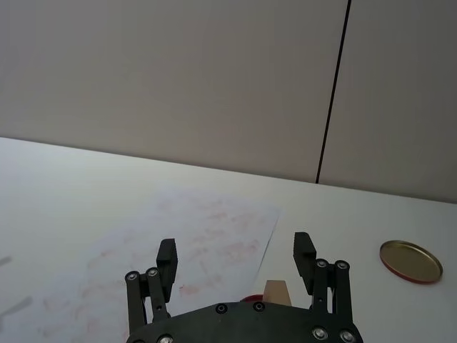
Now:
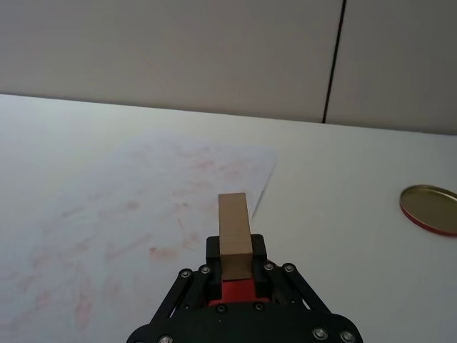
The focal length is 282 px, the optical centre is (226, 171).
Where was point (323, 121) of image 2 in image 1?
[317, 181]
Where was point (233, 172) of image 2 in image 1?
[243, 223]
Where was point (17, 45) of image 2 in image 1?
[57, 103]
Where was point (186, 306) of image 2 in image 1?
on the gripper
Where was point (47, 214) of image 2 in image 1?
[87, 253]
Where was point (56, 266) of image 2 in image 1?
[101, 298]
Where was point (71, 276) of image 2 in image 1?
[114, 307]
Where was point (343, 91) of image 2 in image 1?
[332, 159]
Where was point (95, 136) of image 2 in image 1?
[121, 186]
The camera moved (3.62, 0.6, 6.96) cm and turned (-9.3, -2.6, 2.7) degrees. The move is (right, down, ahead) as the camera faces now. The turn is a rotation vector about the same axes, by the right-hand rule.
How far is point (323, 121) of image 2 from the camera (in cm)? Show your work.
Same point in image 1: (317, 181)
Lens distortion: small
Corrected for the turn = (317, 181) rotated by (9.3, 2.6, -2.7) degrees = (332, 130)
Shift in x = 332 - 323 = 9 px, too small to triangulate
Depth ≈ 42.9 cm
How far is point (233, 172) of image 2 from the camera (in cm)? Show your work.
Same point in image 1: (243, 223)
Lens distortion: small
Corrected for the turn = (243, 223) rotated by (9.3, 2.6, -2.7) degrees = (257, 176)
Shift in x = 257 - 233 = 24 px
Pixels from centre = 257 - 226 = 31 px
Depth = (focal length · move right - pixels from centre · move ahead) / shift = (282 · 3.62 - 31 · 6.96) / 24 = (1020.84 - 215.76) / 24 = 805.08 / 24 = 33.5 cm
